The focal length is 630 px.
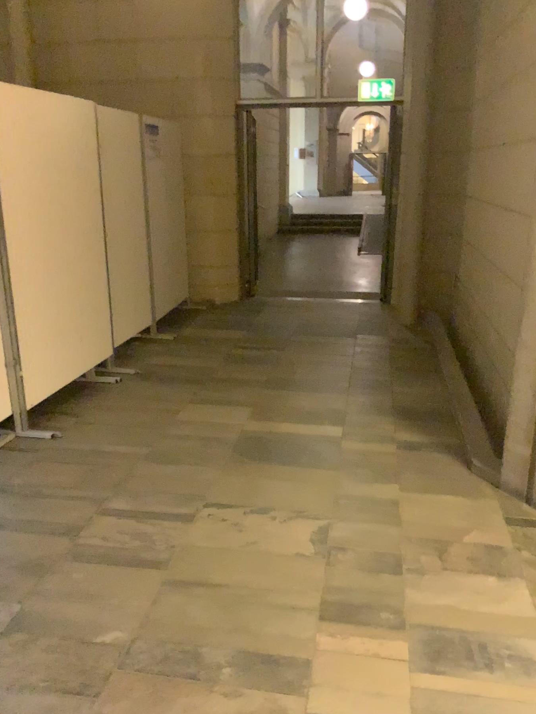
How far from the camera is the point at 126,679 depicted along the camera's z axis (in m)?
1.92

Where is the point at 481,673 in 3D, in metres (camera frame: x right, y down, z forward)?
(0.66, 0.97, 1.96)

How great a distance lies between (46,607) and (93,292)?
2672 mm

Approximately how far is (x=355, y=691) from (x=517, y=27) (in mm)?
3795

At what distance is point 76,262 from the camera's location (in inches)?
165

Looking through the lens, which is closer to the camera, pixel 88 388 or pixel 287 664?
pixel 287 664

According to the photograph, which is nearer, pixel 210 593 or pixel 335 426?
pixel 210 593

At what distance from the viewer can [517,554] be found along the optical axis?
2.53m

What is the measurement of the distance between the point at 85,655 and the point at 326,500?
1.31m

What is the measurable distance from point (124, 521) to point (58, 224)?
2.04 m

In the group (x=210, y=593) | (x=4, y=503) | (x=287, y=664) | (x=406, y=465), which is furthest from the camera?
(x=406, y=465)

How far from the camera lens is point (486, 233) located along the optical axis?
4.38 metres

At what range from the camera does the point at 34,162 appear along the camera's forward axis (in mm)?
3624

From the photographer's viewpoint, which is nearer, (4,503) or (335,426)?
(4,503)

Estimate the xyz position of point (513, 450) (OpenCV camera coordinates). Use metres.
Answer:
(1.17, 0.44, 3.02)

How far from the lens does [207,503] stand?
2.93 metres

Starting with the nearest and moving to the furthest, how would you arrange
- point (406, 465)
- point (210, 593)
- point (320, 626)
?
point (320, 626) → point (210, 593) → point (406, 465)

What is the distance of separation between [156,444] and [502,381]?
2.05 meters

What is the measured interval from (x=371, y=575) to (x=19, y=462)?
1957mm

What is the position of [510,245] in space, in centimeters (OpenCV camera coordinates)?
(150, -69, 391)

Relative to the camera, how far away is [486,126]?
4448 mm

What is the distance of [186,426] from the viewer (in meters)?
3.79

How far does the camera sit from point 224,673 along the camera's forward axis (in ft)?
6.38
